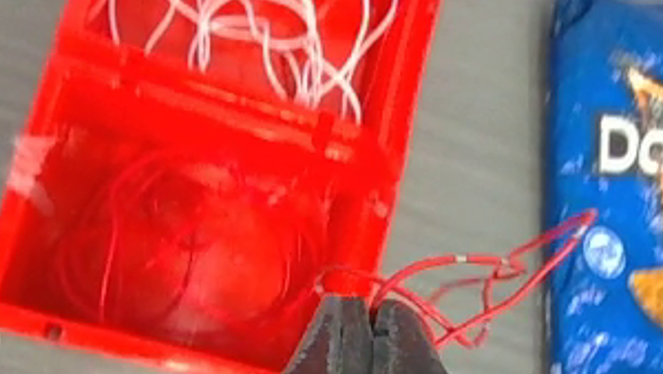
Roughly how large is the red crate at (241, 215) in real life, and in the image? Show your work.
True span ≈ 16.6 cm
Edge pixels: (10, 186), (341, 277)
Apparent span = √((341 − 10)² + (277 − 186)²) = 343 px
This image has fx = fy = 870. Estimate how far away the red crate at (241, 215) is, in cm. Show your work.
Depth = focal length × true span ÷ apparent span = 870 × 16.6 ÷ 343 = 42.1 cm
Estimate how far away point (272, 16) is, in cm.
47.7
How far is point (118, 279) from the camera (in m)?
0.433
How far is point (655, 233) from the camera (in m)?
0.526
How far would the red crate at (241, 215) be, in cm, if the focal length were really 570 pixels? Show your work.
Depth = focal length × true span ÷ apparent span = 570 × 16.6 ÷ 343 = 27.6 cm
